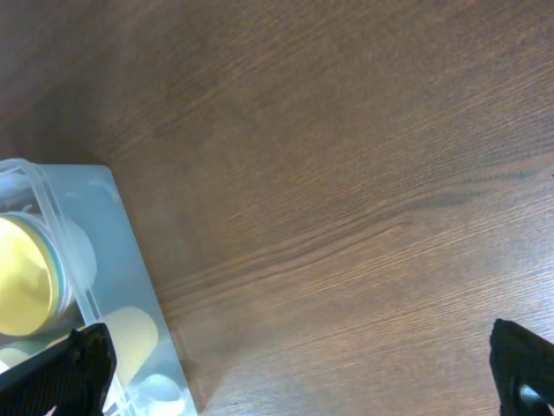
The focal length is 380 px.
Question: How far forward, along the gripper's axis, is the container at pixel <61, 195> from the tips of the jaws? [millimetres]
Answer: 211

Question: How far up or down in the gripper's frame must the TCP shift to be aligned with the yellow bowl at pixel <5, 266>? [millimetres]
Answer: 129 down

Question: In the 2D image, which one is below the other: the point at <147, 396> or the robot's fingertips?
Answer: The point at <147, 396>

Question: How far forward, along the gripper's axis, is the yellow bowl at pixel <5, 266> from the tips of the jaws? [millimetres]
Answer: 227

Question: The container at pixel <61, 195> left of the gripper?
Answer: Yes

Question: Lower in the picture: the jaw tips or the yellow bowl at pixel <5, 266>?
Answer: The jaw tips

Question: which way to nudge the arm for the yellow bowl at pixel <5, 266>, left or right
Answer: left

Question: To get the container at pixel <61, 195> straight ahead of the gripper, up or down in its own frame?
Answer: down

